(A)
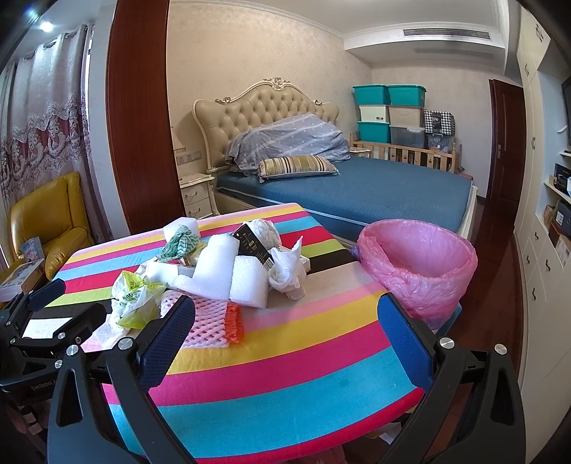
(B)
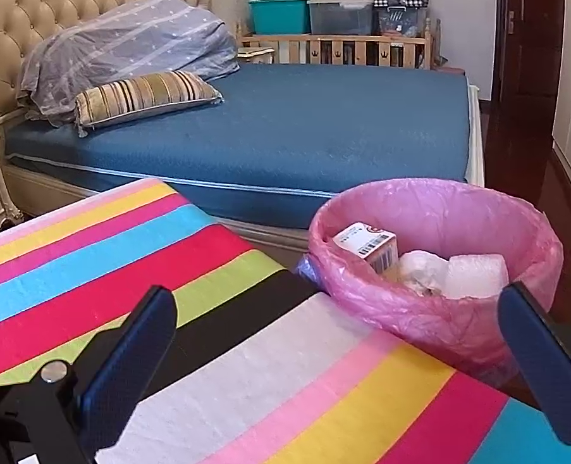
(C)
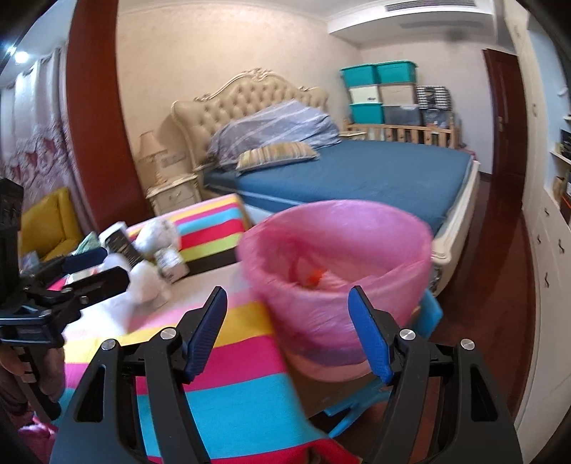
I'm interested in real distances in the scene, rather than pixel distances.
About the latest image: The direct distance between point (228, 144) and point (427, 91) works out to 253.0 centimeters.
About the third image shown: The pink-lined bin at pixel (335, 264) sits 39.3 centimeters from the camera.
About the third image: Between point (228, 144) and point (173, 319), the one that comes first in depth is point (173, 319).
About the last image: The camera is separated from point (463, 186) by 90.0 centimeters.
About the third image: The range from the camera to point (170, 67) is 146.2 centimeters.
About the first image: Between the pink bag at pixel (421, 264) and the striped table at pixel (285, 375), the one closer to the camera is the striped table.
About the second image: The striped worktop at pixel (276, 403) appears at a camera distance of 23.4 centimeters.
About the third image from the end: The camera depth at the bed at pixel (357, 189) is 119.4 centimeters.
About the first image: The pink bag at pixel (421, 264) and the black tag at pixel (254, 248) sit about 39.5 centimeters from each other.
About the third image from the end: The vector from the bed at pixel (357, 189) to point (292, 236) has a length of 85.5 centimeters.
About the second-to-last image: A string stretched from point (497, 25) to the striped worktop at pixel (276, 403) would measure 393.0 centimeters.
